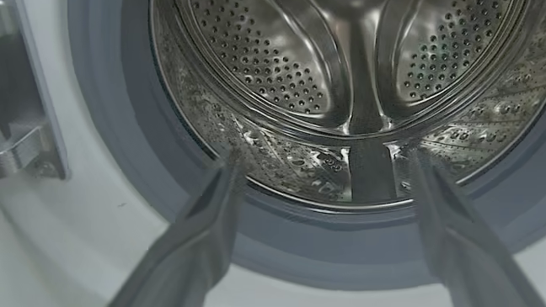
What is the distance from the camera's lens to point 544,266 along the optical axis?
291 mm

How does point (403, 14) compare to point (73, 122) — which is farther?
point (403, 14)

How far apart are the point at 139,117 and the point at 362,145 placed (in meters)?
0.448

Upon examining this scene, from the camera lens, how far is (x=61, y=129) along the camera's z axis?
0.942ft

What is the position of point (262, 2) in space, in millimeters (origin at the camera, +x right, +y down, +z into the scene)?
(-15, -220, 602)

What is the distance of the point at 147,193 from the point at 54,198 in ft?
0.231

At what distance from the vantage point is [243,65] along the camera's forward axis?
0.666 meters

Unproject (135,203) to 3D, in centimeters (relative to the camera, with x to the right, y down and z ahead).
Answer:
(-9.7, 3.5, 31.3)

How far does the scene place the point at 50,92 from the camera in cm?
27.3

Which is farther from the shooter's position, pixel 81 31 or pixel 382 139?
pixel 382 139

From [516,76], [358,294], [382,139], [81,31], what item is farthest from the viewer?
[382,139]

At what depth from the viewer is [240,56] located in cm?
66.2

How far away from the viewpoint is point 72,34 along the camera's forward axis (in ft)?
0.809

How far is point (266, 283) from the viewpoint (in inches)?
13.47

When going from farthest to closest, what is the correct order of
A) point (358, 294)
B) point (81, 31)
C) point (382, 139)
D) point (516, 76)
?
1. point (382, 139)
2. point (516, 76)
3. point (358, 294)
4. point (81, 31)

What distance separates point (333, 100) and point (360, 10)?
0.152m

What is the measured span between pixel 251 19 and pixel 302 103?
15.5 cm

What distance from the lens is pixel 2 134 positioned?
271 millimetres

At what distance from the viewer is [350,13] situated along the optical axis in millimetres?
583

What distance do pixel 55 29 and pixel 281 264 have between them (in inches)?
8.56

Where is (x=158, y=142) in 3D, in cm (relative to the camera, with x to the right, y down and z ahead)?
(-7.8, -0.8, 30.3)

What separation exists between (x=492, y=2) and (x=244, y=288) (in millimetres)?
527

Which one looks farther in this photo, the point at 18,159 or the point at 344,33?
the point at 344,33
